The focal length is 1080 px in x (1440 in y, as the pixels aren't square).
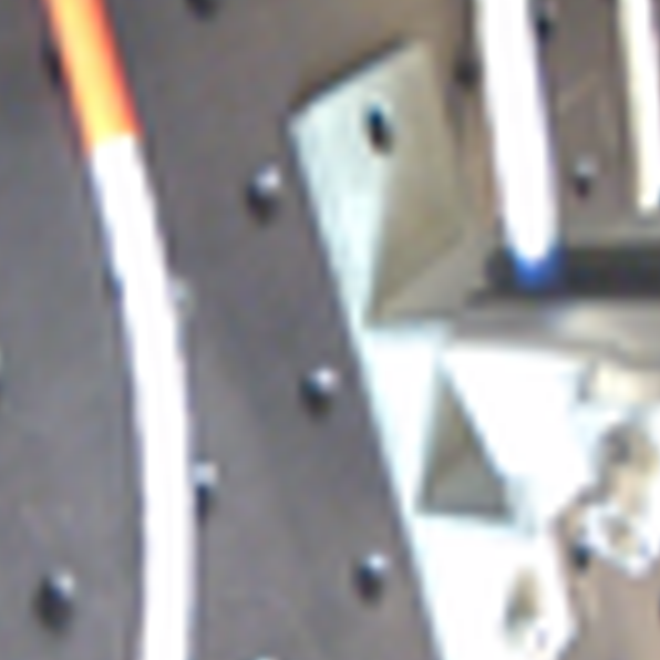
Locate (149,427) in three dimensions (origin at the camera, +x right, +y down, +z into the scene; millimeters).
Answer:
(-25, 10, 147)

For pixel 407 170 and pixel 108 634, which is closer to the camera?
pixel 108 634

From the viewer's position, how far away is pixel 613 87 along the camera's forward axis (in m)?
0.22

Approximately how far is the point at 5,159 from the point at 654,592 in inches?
6.08

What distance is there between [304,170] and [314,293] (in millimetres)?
15

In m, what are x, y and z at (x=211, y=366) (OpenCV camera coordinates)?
(-0.017, 0.004, 0.155)

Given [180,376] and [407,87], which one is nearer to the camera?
[180,376]

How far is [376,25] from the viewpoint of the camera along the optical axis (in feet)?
0.58

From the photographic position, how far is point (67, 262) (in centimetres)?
14.1

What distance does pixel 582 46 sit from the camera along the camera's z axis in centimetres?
21.4

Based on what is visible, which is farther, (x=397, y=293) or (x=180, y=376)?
(x=397, y=293)

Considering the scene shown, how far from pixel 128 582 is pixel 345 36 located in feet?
0.24

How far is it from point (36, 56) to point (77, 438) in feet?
0.13

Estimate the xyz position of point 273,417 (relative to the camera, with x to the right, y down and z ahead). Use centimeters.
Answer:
(-0.9, 1.0, 16.2)

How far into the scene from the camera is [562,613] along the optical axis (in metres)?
0.20

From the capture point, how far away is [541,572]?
196mm

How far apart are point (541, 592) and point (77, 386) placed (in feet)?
0.31

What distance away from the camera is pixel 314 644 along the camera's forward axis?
0.17 meters

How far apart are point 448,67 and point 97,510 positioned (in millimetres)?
87

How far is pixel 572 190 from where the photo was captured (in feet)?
0.69

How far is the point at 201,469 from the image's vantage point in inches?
6.07
